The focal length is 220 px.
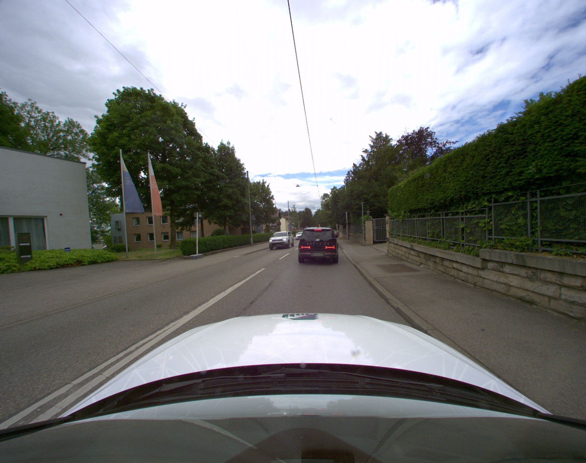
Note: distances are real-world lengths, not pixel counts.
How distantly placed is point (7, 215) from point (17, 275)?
8246 millimetres

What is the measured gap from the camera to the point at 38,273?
32.2ft

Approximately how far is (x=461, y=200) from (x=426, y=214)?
1917 mm

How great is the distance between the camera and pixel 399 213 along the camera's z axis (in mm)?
9493

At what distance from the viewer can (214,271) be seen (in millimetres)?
9447

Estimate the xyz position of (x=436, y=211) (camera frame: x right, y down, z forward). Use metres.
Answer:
(4.31, -0.58, 6.77)

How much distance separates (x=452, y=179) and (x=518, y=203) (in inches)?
63.5

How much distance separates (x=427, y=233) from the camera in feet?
23.4

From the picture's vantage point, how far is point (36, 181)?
15011 millimetres

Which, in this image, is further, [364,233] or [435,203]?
[364,233]

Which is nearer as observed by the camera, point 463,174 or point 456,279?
point 463,174

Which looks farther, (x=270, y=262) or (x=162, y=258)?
(x=162, y=258)

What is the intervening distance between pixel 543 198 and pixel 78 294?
438 inches

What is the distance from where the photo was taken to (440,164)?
19.1 feet

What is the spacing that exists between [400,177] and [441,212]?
46.9 ft

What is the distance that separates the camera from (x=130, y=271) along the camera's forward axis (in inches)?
421

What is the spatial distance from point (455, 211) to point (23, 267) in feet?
55.8

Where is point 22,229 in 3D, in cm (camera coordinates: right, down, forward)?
(-1835, -6, 1466)

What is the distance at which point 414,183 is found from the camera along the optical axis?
7.43 m

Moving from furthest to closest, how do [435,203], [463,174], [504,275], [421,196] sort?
[421,196] > [435,203] > [463,174] > [504,275]

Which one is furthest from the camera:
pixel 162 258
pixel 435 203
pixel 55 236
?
pixel 55 236

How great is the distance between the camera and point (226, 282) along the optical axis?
6.64 metres

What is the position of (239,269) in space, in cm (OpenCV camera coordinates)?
(-247, 165, 936)
